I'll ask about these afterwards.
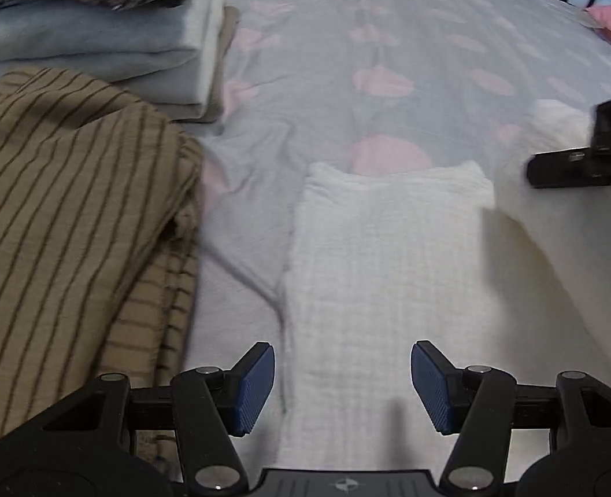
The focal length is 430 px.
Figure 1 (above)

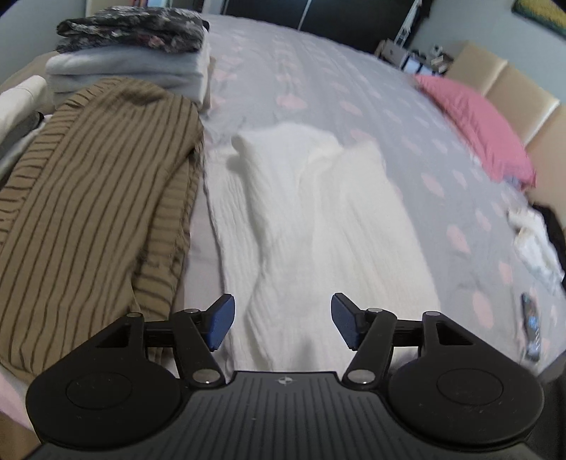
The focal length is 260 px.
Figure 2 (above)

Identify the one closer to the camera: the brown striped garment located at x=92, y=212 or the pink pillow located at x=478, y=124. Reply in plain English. The brown striped garment located at x=92, y=212 and the pink pillow located at x=478, y=124 differ in depth, and the closer of them is the brown striped garment.
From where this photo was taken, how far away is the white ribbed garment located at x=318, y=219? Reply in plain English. From the lens, the white ribbed garment located at x=318, y=219 is about 290 mm away.
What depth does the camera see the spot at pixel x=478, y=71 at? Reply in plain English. The spot at pixel x=478, y=71 has a depth from the camera of 1106 mm.
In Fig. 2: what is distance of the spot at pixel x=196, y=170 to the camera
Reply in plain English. The spot at pixel x=196, y=170 lies at roughly 278 mm from the camera.
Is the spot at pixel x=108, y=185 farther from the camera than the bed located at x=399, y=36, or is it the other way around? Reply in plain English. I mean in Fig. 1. When the spot at pixel x=108, y=185 and the bed located at x=399, y=36 are compared by camera distance, the farther is the bed located at x=399, y=36.
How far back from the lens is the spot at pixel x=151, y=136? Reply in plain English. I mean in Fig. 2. The spot at pixel x=151, y=136 lies at roughly 229 mm from the camera.
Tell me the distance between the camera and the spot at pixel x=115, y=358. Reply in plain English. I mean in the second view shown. Measured from the camera, the spot at pixel x=115, y=358 is 59 mm away.
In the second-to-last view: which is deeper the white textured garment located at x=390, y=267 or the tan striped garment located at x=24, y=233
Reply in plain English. Of the white textured garment located at x=390, y=267 and the tan striped garment located at x=24, y=233, the more remote from the camera is the white textured garment.
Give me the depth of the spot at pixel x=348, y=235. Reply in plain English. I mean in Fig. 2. The depth of the spot at pixel x=348, y=235 is 287 mm.
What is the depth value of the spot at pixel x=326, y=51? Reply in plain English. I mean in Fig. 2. Judging by eye, the spot at pixel x=326, y=51 is 987 mm from the camera.
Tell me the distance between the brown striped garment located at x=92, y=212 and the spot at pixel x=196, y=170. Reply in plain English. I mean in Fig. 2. From the brown striped garment located at x=92, y=212 to the spot at pixel x=196, y=170 it is 136 mm.
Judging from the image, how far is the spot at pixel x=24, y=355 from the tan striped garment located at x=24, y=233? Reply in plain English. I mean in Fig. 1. A straight line from the spot at pixel x=24, y=355 to the tan striped garment located at x=24, y=233 would be 63 mm long.
